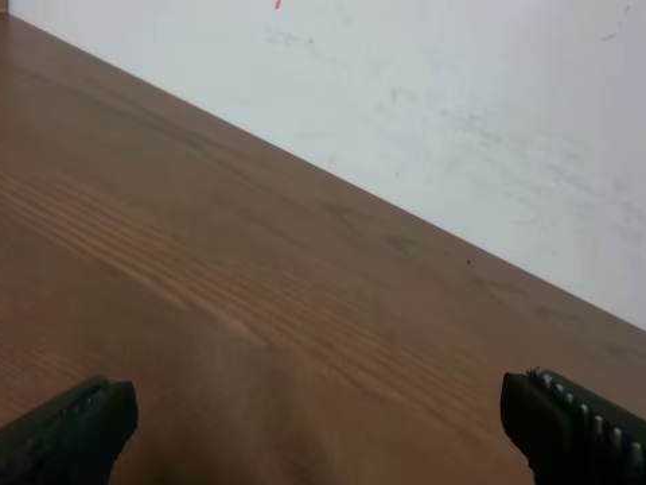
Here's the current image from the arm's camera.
I want to know how far the spot at (464, 426) is from the camera. In mm, please.
333mm
Give the depth of the spot at (522, 384) relative to the camera. In mm, please.
95mm
I'd like the distance from the camera to the spot at (216, 260). In mm, please.
370mm
